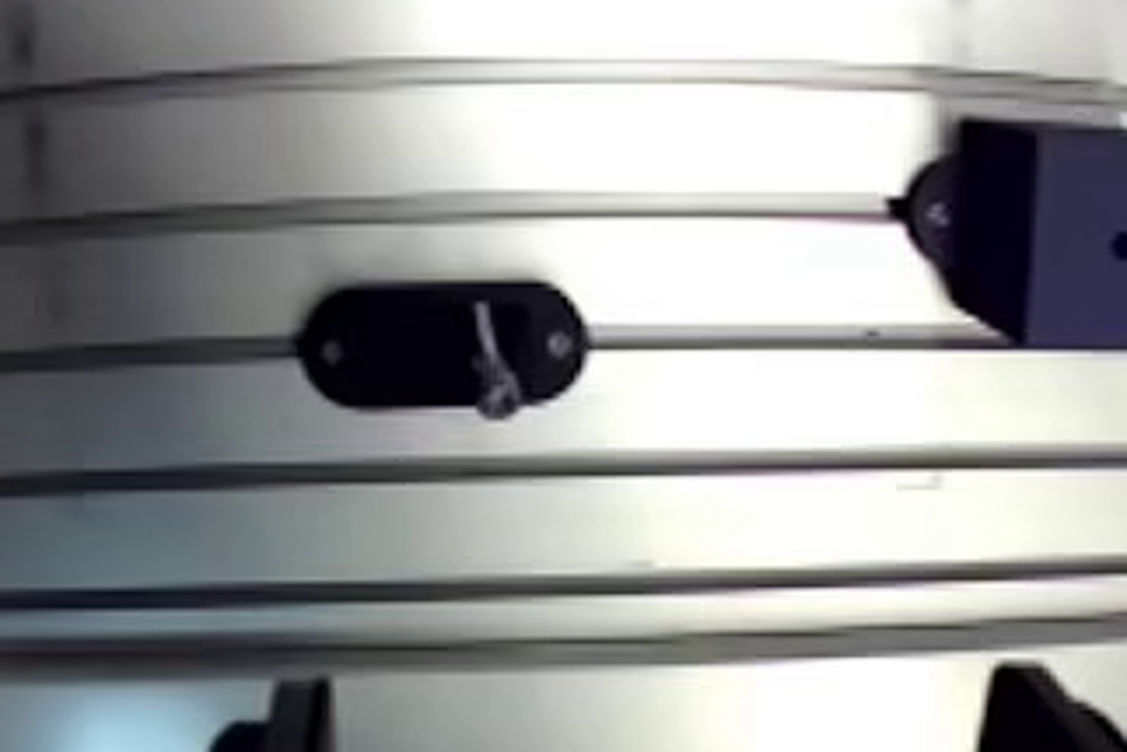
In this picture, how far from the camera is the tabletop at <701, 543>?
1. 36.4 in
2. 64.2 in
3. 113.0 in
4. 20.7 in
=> 4. 20.7 in
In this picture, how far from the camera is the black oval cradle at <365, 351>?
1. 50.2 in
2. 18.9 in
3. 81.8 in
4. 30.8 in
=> 2. 18.9 in
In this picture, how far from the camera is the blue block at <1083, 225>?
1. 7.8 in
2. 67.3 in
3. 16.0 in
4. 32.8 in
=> 3. 16.0 in
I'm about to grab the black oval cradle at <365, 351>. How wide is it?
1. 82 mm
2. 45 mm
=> 2. 45 mm
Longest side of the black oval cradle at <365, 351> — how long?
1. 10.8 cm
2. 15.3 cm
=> 1. 10.8 cm
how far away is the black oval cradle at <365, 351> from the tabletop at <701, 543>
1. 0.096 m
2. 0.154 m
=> 2. 0.154 m
